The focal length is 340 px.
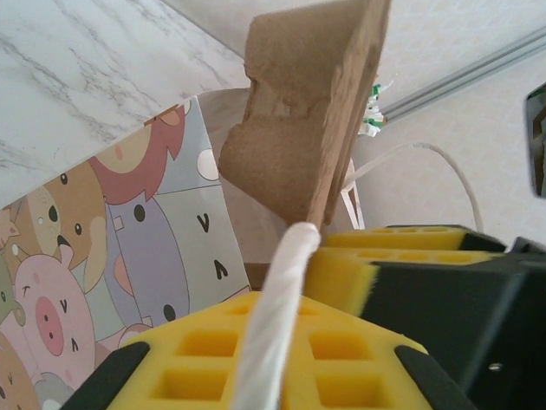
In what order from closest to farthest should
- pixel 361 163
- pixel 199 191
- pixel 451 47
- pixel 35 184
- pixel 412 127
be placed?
pixel 199 191, pixel 35 184, pixel 451 47, pixel 412 127, pixel 361 163

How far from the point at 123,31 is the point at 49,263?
0.404 m

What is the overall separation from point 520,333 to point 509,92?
875mm

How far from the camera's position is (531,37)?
28.83 inches

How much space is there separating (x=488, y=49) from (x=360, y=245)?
0.837 m

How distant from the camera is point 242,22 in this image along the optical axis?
628 millimetres

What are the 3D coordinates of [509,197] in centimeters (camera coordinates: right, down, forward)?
(50.7, -1.7, 72.3)

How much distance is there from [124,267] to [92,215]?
0.097ft

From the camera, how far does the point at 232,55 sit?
65.1cm

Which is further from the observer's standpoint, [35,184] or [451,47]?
[451,47]

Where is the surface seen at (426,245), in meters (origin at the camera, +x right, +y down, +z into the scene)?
(0.067, 0.018, 0.146)

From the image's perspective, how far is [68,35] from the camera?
39.3cm

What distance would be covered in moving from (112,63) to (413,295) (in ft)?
1.522

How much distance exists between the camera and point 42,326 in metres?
0.182

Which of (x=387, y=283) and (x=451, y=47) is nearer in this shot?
(x=387, y=283)

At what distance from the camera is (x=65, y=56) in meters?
0.382

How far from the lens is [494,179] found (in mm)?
748

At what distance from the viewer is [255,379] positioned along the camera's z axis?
0.171ft

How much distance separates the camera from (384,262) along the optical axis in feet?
0.325

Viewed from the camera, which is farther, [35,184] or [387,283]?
[35,184]

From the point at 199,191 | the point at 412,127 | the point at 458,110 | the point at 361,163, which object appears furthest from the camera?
the point at 361,163

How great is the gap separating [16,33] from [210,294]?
395 mm

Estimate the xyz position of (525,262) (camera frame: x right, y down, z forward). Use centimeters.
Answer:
(6.9, 1.6, 9.1)
